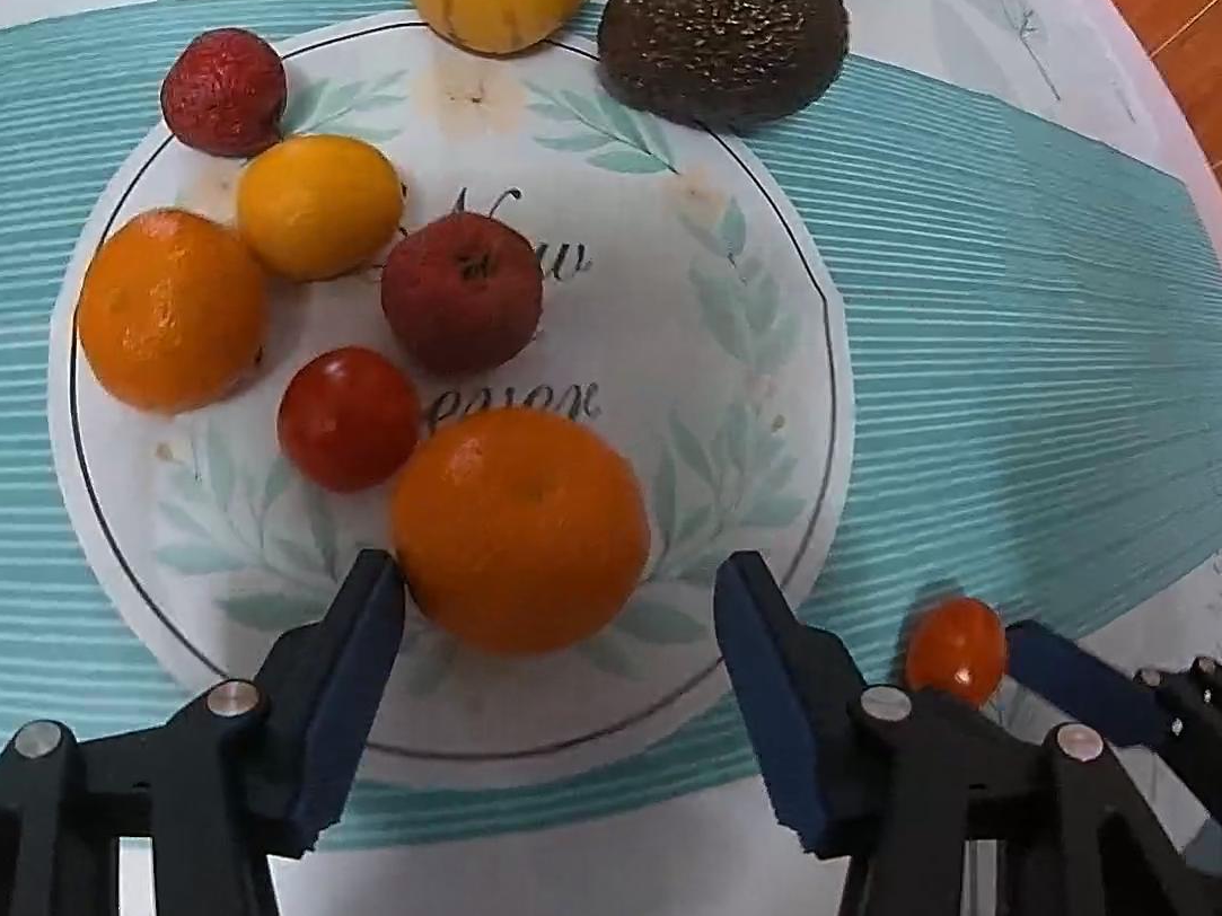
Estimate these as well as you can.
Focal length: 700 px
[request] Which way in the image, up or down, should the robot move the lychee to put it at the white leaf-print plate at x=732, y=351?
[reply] Down.
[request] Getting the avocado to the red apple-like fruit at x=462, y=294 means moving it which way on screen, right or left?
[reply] Left.
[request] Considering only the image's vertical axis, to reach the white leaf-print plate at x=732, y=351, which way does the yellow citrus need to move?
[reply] Down.
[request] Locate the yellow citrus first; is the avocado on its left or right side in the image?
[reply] Right.
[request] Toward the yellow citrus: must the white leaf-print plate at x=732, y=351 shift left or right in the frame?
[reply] Left.
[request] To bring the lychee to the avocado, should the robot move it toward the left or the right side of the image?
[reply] Right.
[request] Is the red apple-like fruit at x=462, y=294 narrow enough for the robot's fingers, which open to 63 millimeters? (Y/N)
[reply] Y.
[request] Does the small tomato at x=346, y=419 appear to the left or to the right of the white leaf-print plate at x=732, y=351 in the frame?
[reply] Left.
